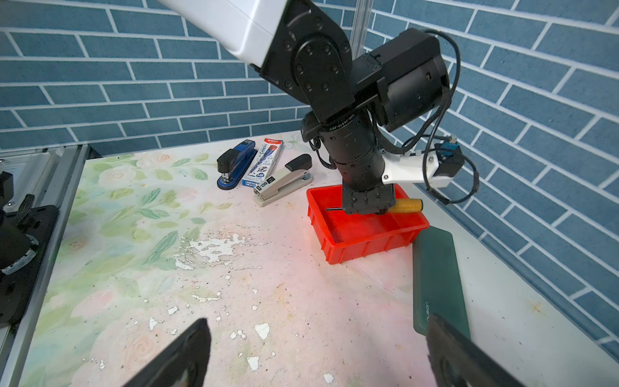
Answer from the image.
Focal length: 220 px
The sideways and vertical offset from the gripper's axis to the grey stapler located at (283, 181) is 6cm left and 9cm down.
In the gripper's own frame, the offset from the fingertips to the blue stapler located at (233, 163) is 17cm left, 6cm down and 41cm forward.
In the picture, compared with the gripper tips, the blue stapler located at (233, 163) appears higher.
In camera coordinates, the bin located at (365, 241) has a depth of 35cm.
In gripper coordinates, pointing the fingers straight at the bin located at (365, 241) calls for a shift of 9cm right and 13cm down.
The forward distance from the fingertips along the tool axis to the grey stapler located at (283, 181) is 37cm.
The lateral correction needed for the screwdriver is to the right.
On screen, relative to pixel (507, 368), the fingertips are higher.
